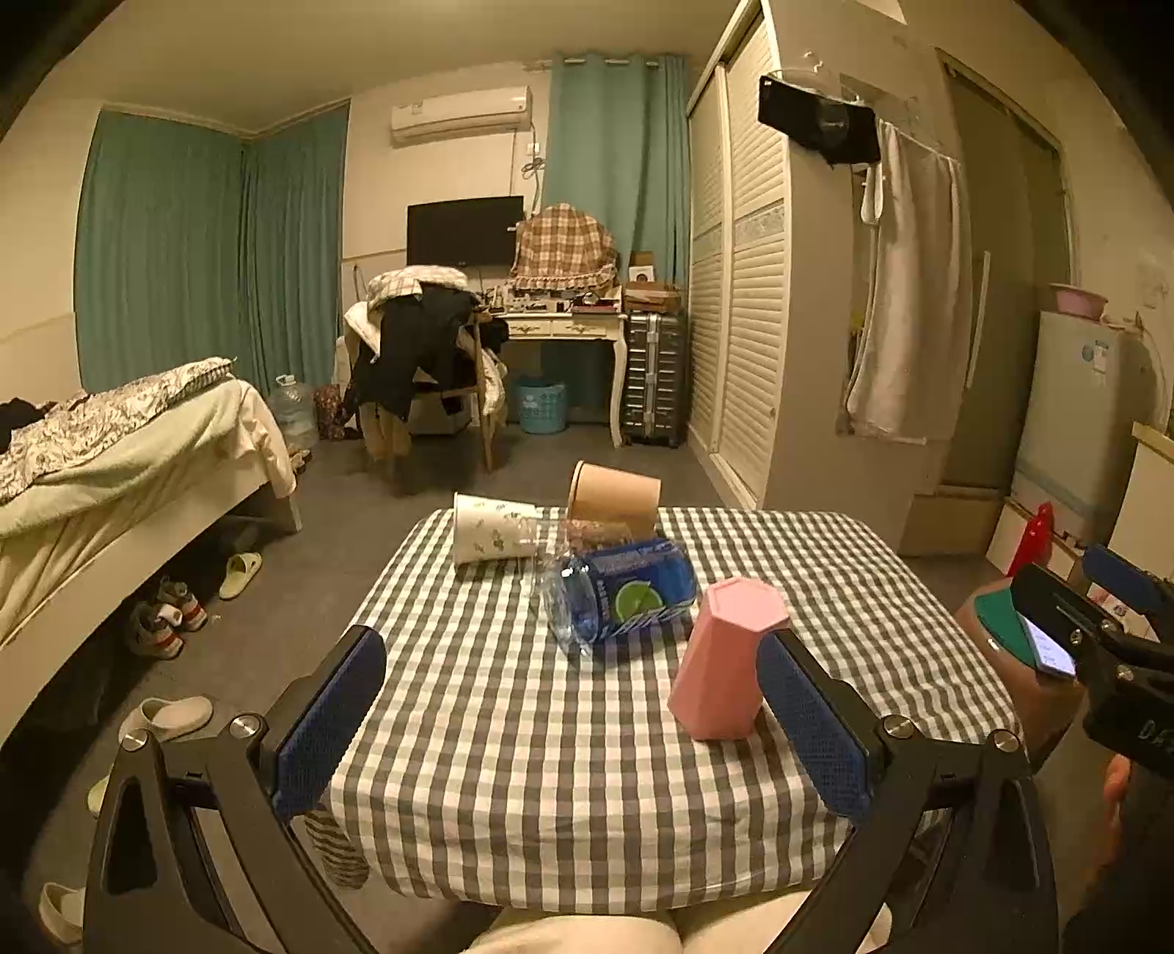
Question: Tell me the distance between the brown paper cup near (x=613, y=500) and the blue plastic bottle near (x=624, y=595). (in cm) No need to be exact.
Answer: 14 cm

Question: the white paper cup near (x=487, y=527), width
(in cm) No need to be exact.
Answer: 6 cm

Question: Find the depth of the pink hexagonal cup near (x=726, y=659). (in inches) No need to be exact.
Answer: 9 in

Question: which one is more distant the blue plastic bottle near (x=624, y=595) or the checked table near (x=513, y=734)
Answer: The blue plastic bottle

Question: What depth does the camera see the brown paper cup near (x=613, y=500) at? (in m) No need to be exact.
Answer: 0.44 m

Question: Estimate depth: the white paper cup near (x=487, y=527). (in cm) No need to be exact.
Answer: 42 cm

